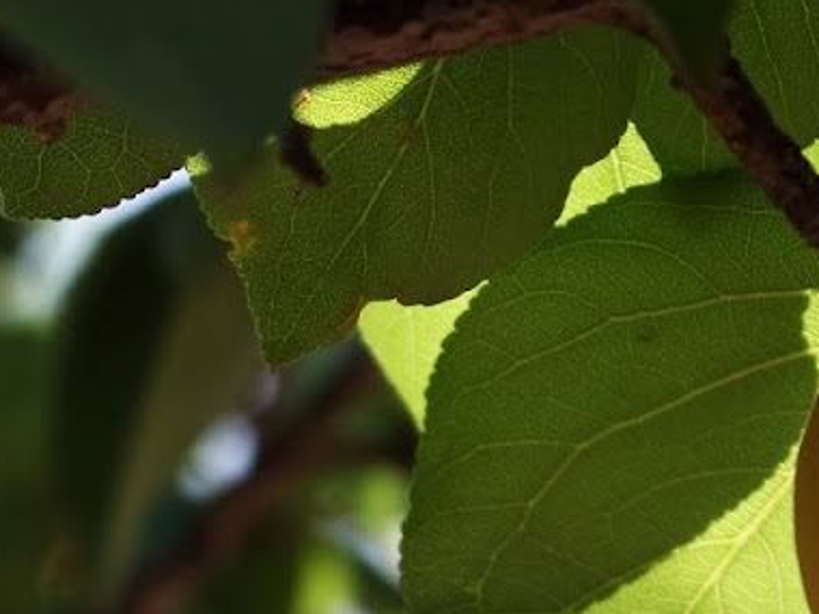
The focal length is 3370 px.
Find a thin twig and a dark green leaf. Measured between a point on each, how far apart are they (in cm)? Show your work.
Thin twig: pixel (802, 184), depth ≈ 27.2 cm
Dark green leaf: pixel (421, 182), depth ≈ 29.4 cm
Gap across the image ≈ 3.3 cm
Depth gap = 29.4 - 27.2 = 2.2 cm
Distance = sqrt(gap across the image^2 + depth gap^2) = sqrt(3.3^2 + 2.2^2) = 4.0 cm
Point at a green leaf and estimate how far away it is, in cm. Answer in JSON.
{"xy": [645, 550], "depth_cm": 31.5}
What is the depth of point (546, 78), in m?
0.292
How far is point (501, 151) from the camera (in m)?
0.294
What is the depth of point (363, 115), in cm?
29.2
